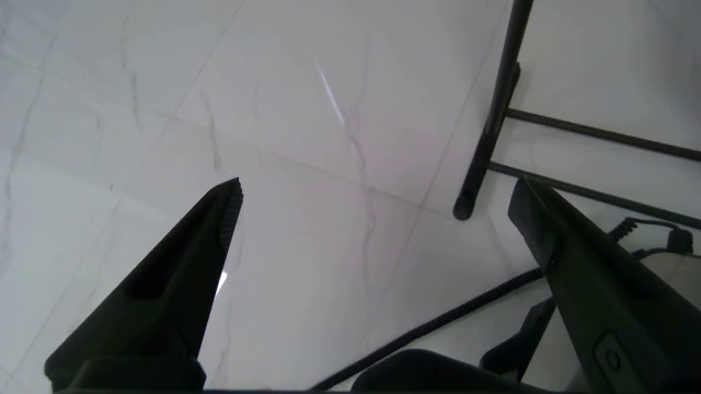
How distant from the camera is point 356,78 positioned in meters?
0.949

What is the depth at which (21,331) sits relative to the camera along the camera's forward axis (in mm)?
902

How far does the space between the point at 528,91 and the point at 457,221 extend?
0.367 meters

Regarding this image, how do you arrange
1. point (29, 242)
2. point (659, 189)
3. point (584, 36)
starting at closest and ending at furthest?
point (659, 189) → point (584, 36) → point (29, 242)

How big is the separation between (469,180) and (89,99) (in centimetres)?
117.6

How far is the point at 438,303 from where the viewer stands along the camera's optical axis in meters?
0.740

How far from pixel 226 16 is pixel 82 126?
1.846 ft

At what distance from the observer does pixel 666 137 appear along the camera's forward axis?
74.1 cm

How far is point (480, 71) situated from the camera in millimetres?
880

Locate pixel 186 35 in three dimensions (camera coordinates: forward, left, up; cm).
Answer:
(113.7, 51.8, 53.9)

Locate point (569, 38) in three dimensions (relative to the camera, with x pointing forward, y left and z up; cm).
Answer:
(85.4, -54.3, 39.8)

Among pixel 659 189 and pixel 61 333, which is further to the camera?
pixel 61 333

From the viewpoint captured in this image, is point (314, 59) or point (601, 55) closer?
point (601, 55)

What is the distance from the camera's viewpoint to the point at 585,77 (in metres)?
0.819

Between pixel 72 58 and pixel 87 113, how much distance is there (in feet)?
0.908

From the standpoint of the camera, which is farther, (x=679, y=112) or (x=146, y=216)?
(x=146, y=216)

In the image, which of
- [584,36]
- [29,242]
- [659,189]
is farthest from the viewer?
[29,242]

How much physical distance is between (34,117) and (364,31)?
3.614ft

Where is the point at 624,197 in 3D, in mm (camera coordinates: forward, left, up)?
(724, -574, 9)

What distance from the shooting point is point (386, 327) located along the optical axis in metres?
0.747

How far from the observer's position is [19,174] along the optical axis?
107.0 centimetres

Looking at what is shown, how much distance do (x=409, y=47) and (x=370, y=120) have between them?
0.239 m

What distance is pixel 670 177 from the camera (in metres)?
0.716
